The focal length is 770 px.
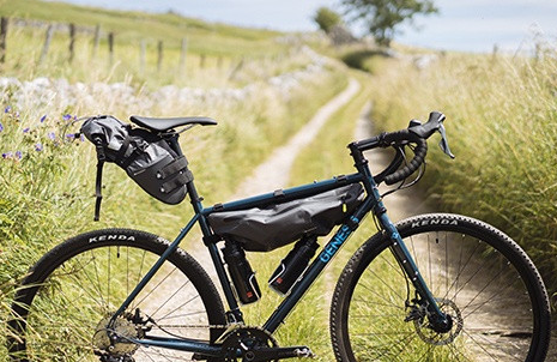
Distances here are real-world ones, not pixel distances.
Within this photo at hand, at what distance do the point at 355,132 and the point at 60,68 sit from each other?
8.33 m

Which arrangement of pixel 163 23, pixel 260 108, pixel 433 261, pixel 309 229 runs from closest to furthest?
pixel 309 229
pixel 433 261
pixel 260 108
pixel 163 23

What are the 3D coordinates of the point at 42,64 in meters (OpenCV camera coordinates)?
(-2.57, -1.27, 8.39)

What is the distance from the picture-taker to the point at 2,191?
3.89 metres

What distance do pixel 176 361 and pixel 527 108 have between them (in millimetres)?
3920

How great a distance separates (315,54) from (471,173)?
36.3m

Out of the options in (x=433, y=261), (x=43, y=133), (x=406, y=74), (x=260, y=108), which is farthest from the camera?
(x=406, y=74)

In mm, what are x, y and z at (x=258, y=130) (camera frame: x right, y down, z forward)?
(-332, -829, 12549)

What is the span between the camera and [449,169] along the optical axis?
833 cm

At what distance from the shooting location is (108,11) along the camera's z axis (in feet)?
194

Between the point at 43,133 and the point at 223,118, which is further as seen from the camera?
the point at 223,118

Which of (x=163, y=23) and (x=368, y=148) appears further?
(x=163, y=23)

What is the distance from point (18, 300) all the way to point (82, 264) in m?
0.48

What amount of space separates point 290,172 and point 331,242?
7.67m

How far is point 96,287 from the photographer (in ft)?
13.2

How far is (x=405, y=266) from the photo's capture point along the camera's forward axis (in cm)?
329

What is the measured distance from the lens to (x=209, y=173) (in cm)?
860

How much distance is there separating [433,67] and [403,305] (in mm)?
13253

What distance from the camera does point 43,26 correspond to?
12.6 m

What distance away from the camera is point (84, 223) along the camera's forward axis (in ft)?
15.1

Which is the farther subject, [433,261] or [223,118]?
[223,118]

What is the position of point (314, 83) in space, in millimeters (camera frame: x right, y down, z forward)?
(1131, -3071, 24266)

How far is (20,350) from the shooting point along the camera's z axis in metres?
3.31
